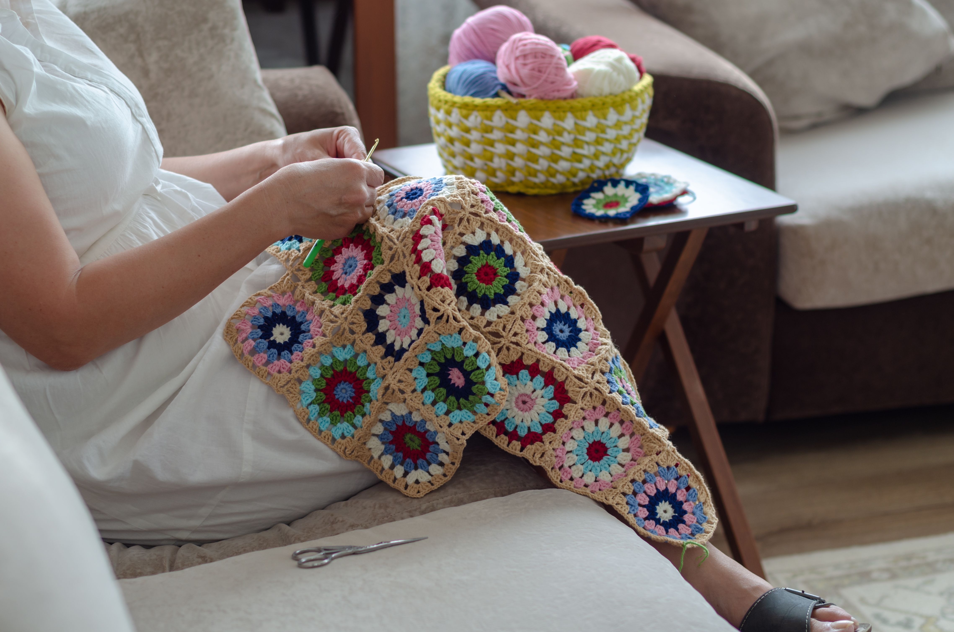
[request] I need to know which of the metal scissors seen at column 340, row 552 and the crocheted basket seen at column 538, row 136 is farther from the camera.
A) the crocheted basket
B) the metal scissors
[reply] A
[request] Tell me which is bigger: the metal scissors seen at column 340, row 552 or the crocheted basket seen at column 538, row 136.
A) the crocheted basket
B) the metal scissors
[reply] A
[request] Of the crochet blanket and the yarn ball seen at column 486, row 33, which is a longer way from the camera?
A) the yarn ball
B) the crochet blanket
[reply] A
